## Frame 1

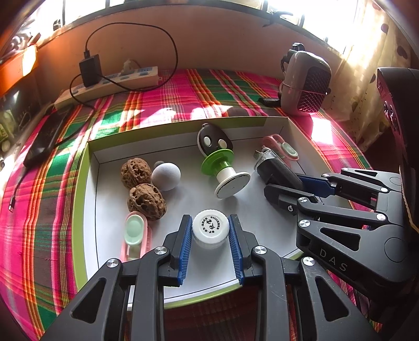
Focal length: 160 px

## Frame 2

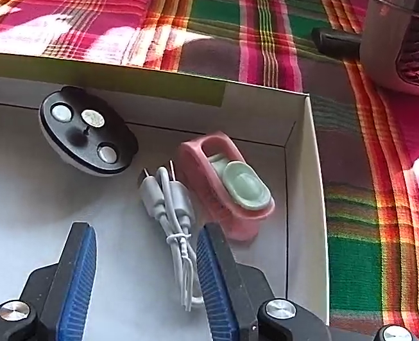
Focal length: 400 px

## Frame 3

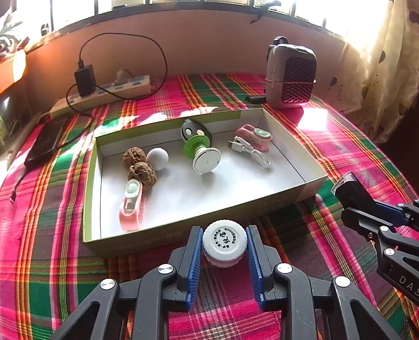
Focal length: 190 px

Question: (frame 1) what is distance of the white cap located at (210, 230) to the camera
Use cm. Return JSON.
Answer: {"value_cm": 10.9}

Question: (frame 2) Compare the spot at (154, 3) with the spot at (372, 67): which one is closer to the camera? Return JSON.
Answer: {"value": "spot at (372, 67)"}

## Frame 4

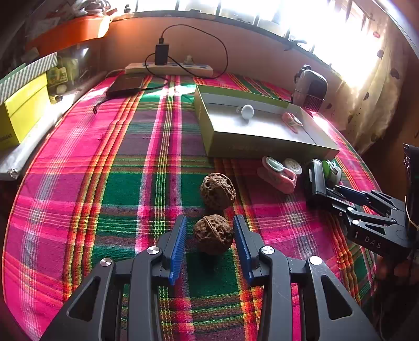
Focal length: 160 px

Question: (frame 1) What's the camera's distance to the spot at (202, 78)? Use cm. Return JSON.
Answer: {"value_cm": 32.5}

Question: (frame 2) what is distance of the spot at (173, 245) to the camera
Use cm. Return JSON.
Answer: {"value_cm": 14.4}

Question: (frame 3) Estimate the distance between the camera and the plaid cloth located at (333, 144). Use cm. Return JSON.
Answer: {"value_cm": 28.7}

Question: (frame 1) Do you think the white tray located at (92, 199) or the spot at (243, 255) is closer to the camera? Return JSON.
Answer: {"value": "spot at (243, 255)"}

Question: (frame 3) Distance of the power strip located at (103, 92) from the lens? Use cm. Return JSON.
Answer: {"value_cm": 36.1}

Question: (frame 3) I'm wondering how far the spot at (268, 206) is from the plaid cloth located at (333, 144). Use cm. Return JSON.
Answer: {"value_cm": 21.4}

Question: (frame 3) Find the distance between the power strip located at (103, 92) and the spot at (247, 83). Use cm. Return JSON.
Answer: {"value_cm": 35.2}

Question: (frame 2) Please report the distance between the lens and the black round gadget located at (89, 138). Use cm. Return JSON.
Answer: {"value_cm": 16.0}

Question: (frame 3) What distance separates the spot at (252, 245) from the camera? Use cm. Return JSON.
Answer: {"value_cm": 9.6}

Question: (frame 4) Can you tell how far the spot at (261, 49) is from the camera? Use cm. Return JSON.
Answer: {"value_cm": 43.1}

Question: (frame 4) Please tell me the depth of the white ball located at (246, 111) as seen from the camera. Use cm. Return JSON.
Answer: {"value_cm": 24.6}

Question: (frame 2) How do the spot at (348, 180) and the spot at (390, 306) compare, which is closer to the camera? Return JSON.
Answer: {"value": "spot at (390, 306)"}

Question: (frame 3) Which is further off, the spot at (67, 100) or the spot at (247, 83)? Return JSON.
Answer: {"value": "spot at (247, 83)"}

